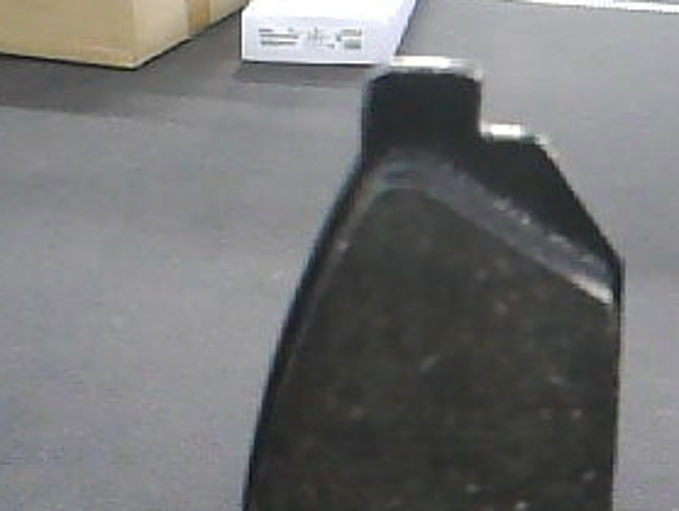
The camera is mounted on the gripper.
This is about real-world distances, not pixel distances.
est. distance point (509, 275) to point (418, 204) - 1.1cm
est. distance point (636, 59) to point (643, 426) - 60.2cm
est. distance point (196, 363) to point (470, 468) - 55.2cm
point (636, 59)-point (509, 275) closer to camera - point (509, 275)
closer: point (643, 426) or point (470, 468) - point (470, 468)
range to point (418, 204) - 11.3cm
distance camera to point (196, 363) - 65.9cm
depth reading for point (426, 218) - 11.3cm
